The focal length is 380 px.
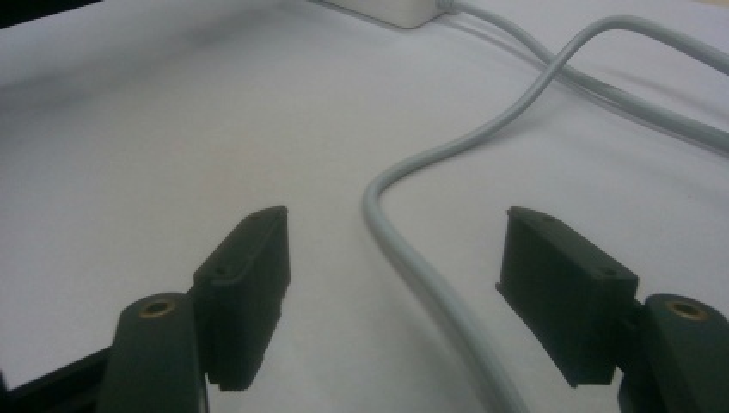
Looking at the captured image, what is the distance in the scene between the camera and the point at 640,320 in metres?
0.071

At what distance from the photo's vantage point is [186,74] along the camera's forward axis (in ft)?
1.013

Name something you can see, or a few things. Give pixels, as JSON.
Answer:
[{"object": "cable", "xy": [406, 258]}]

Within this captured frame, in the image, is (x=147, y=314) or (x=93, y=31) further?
(x=93, y=31)

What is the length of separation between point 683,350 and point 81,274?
0.241 metres

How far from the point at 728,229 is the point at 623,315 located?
0.584 ft

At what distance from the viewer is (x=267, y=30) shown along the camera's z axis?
1.169 feet

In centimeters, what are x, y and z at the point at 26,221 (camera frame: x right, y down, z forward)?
(-20.2, 0.9, 22.2)

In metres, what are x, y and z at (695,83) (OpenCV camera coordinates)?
(0.240, -0.089, 0.269)

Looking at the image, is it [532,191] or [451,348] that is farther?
[532,191]

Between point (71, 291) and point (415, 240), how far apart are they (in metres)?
0.178

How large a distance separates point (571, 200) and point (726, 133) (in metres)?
0.117

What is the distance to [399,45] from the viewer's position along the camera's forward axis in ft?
1.062

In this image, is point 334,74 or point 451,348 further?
point 334,74

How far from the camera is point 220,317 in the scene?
0.229 ft

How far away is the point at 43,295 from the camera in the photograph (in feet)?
0.617

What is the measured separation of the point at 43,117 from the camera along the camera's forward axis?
292 mm

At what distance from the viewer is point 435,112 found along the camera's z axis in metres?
0.263
